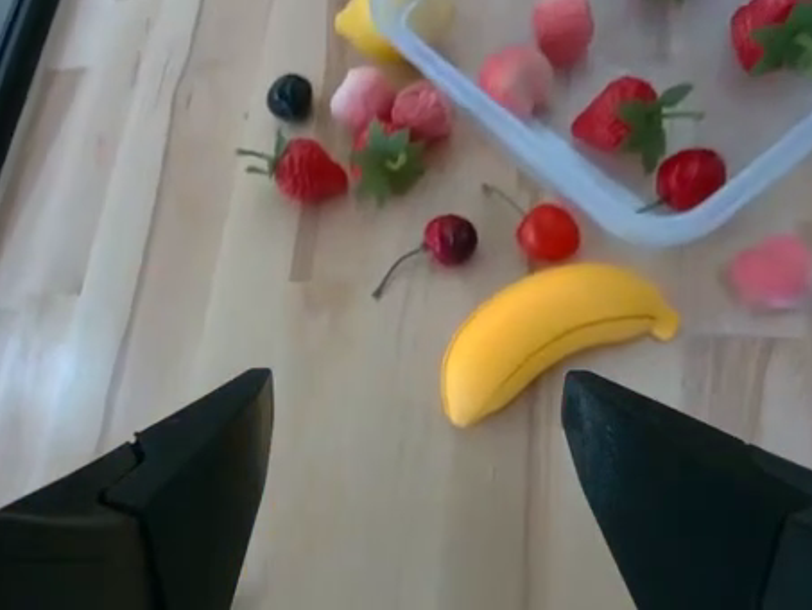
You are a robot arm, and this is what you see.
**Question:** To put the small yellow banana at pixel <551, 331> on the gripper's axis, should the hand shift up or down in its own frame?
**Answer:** down

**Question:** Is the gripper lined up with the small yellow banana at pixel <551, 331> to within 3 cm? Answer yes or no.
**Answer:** No

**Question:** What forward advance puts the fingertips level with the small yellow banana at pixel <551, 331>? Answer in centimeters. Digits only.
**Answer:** 10.1

